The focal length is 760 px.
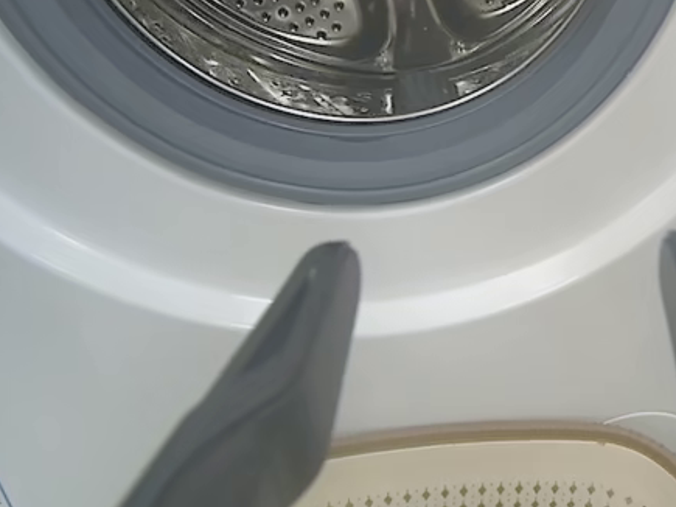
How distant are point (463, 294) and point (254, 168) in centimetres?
14.0

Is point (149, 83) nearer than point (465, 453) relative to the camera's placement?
Yes

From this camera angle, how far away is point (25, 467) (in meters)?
0.532

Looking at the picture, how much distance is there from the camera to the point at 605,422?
0.504 meters

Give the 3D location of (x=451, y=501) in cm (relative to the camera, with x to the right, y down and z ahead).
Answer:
(7.7, 16.7, 52.2)

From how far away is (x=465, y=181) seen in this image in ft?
1.362

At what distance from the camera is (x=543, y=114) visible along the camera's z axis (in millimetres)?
388

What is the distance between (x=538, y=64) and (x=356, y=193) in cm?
12.1

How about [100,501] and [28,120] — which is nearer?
[28,120]

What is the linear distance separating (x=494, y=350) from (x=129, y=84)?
0.250 meters

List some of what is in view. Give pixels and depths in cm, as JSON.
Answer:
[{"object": "grey seal", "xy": [407, 160], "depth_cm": 41.0}]

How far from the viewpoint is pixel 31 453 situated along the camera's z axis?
52.3 centimetres

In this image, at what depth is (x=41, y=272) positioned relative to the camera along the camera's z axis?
0.438 meters

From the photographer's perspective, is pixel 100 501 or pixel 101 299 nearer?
pixel 101 299

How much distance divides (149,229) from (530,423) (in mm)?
263

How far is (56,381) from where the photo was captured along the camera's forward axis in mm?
485

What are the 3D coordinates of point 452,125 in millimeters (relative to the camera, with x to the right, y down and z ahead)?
(62, -68, 410)

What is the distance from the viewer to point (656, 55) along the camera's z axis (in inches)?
14.38
